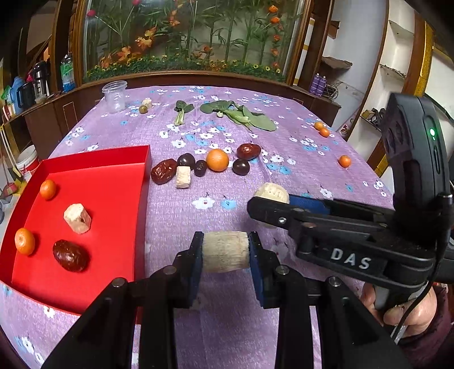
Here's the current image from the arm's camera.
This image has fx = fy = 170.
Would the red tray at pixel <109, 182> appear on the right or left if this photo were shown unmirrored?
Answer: left
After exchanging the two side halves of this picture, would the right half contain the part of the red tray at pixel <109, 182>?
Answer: yes
